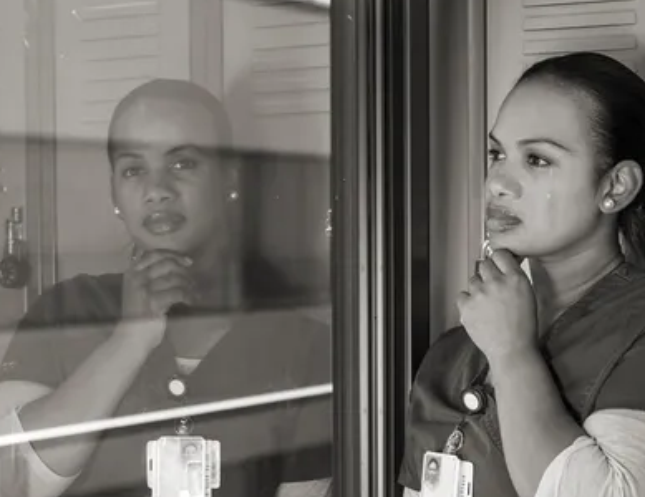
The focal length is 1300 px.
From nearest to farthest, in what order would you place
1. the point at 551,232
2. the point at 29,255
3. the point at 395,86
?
the point at 29,255 < the point at 551,232 < the point at 395,86

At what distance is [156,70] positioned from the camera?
1788 mm

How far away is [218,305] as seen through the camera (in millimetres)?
1916

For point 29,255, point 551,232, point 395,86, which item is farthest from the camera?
point 395,86

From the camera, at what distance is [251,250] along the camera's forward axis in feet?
6.61

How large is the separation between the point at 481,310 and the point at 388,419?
426 millimetres

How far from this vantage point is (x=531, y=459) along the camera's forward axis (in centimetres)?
164

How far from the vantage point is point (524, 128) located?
1.86 m

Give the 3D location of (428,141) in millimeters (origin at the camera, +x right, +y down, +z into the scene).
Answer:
(189, -190, 2323)

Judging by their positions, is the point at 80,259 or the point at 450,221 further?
the point at 450,221

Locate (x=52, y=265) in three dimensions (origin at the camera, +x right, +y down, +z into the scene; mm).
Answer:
(-330, 21, 1592)

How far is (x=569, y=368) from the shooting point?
1758mm

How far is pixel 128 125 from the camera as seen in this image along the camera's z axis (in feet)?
5.68

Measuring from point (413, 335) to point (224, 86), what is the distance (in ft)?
1.86

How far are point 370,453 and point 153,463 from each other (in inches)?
18.2

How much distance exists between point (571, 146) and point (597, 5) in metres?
0.49

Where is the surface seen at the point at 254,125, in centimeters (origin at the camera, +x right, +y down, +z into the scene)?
(-11, -19, 203)

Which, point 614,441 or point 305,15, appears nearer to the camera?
point 614,441

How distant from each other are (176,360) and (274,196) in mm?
369

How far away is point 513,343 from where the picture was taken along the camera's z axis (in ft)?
5.71

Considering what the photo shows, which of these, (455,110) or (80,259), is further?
(455,110)

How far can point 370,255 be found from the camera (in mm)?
2155

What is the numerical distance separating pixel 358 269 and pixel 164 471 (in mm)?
509
